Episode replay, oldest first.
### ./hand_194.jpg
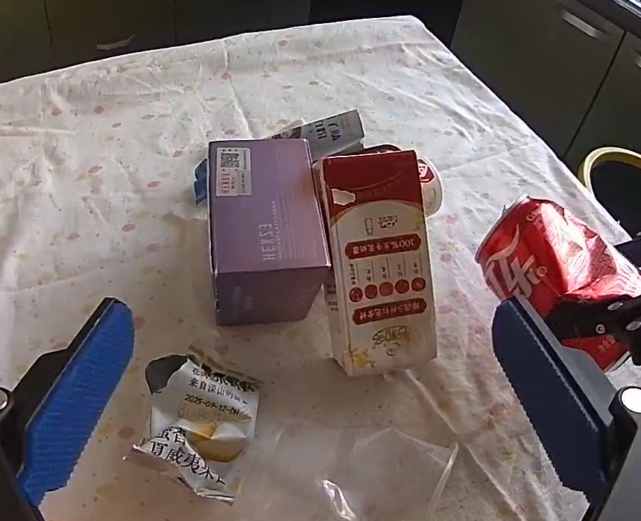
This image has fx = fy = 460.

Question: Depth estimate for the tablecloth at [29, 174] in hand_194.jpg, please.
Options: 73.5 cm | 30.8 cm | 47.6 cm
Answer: 30.8 cm

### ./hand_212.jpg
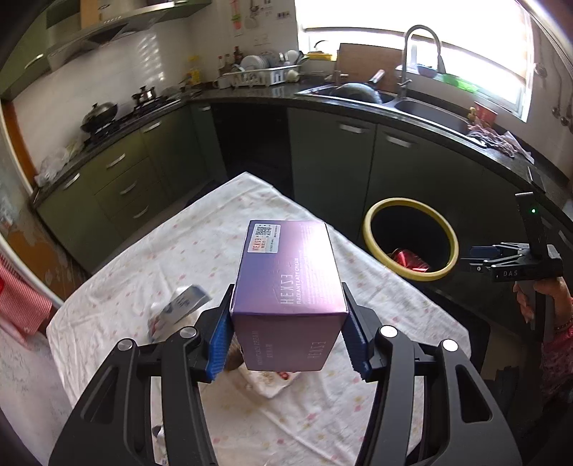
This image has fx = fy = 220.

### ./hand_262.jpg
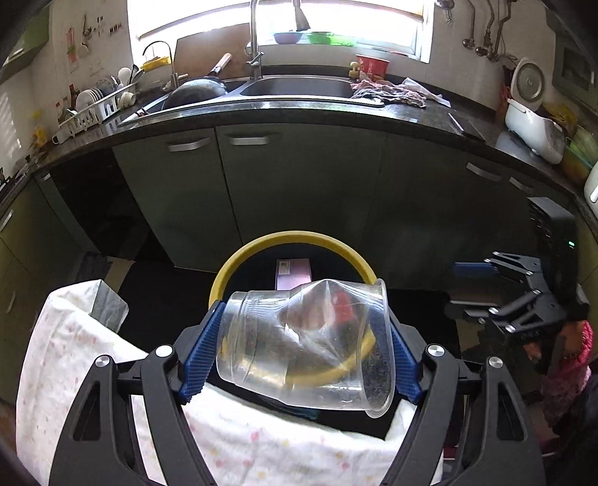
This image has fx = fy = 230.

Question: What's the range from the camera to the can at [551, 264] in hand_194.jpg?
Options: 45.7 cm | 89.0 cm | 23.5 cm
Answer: 23.5 cm

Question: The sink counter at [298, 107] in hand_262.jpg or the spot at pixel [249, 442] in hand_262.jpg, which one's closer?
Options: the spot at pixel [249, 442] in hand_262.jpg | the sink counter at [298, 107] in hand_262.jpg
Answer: the spot at pixel [249, 442] in hand_262.jpg

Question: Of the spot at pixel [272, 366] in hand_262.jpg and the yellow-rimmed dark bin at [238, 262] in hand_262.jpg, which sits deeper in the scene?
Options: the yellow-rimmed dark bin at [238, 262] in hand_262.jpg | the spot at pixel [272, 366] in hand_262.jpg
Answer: the yellow-rimmed dark bin at [238, 262] in hand_262.jpg

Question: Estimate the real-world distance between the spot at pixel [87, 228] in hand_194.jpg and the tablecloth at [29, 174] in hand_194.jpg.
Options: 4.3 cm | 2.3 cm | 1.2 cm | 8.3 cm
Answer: 8.3 cm

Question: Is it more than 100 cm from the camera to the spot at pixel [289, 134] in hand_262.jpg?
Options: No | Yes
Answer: No

